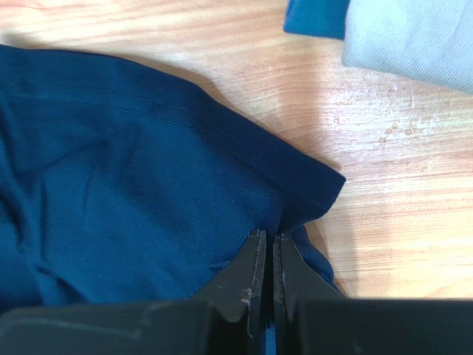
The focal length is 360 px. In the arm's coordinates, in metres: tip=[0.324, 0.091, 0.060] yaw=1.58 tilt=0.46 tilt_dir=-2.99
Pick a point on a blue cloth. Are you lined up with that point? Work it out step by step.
Blue cloth: pixel (315, 17)
Going straight down, the gripper lands at: (276, 210)
Offset right in the image: about 0.017 m
Offset up in the image: about 0.085 m
Image right, in the arm's axes = (cos(yaw), sin(yaw)) = (cos(1.58), sin(1.58)) = (-0.009, 1.000)
Image up, in the arm's axes = (-sin(yaw), cos(yaw)) = (-1.000, -0.009)
Move = offset right * image right + offset up * image up = 0.017 * (-0.009, 1.000) + 0.085 * (-1.000, -0.009) = (-0.085, 0.016) m
New position = tip + move = (0.324, 0.091) + (-0.085, 0.016) = (0.239, 0.107) m
Length of the move = sqrt((-0.085)^2 + 0.016^2) = 0.086 m
Lined up (within 0.02 m)? 0.086 >= 0.02, so no
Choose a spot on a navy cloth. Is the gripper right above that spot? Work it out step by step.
Navy cloth: pixel (102, 182)
Going straight down, the gripper lands at: (276, 210)
Offset right in the image: about -0.089 m
Offset up in the image: about 0.011 m
Image right, in the arm's axes = (cos(yaw), sin(yaw)) = (cos(1.58), sin(1.58)) = (-0.009, 1.000)
Image up, in the arm's axes = (-sin(yaw), cos(yaw)) = (-1.000, -0.009)
Move = offset right * image right + offset up * image up = -0.089 * (-0.009, 1.000) + 0.011 * (-1.000, -0.009) = (-0.010, -0.089) m
New position = tip + move = (0.324, 0.091) + (-0.010, -0.089) = (0.314, 0.002) m
Length of the move = sqrt((-0.010)^2 + (-0.089)^2) = 0.090 m
Lined up (within 0.02 m)? 0.090 >= 0.02, so no
